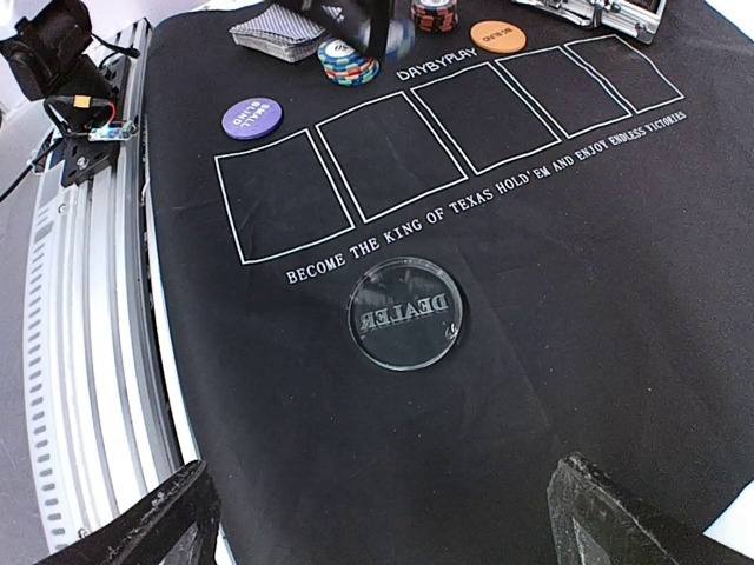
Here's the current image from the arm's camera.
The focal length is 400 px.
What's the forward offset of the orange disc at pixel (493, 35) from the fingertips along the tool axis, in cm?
29.4 centimeters
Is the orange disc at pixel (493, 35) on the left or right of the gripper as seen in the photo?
Right
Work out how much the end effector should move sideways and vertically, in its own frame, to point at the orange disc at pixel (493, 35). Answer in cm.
Right: 9.9 centimeters, up: 15.4 centimeters
